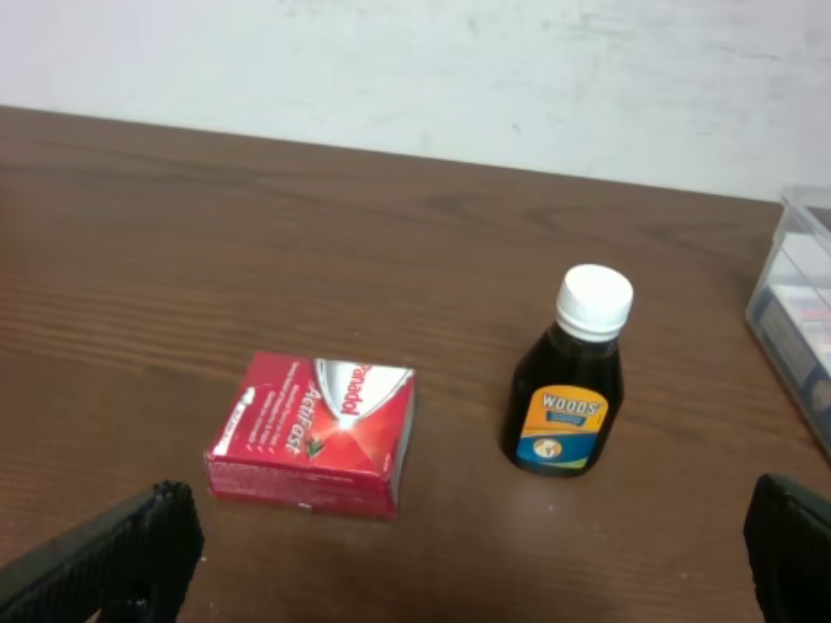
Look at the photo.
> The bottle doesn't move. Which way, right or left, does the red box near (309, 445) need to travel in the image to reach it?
Right
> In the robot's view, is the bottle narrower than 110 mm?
Yes
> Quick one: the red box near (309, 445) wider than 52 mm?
Yes
